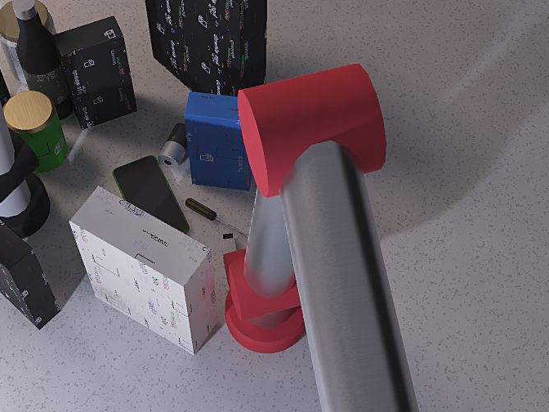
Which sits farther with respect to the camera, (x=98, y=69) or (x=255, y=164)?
(x=98, y=69)

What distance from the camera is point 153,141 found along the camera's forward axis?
4.626ft

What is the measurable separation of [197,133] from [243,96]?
0.56 metres

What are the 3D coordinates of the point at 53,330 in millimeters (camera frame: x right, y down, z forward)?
(-297, 167, 1257)

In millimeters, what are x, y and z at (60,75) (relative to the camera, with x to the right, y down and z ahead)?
(-309, -188, 1351)

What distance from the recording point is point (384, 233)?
134.0cm

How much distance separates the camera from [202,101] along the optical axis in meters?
1.23

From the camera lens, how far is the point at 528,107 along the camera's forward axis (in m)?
1.45

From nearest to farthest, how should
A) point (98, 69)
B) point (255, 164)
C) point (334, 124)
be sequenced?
point (334, 124), point (255, 164), point (98, 69)

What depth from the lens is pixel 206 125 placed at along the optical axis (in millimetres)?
1237

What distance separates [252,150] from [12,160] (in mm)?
578

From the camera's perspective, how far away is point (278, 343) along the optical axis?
1220 mm

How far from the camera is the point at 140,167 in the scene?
137.8cm

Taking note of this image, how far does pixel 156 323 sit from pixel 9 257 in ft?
0.72

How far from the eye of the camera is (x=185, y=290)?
106.7cm

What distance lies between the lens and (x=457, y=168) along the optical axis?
139.6cm

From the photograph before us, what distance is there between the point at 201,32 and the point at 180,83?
0.592 feet

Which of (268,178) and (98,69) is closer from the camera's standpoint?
(268,178)

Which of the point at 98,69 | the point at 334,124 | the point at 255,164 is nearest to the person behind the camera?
the point at 334,124

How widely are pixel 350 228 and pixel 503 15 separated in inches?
39.07

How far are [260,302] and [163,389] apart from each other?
0.642 feet

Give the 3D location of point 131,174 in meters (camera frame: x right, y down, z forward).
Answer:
(-0.210, -0.046, 1.371)
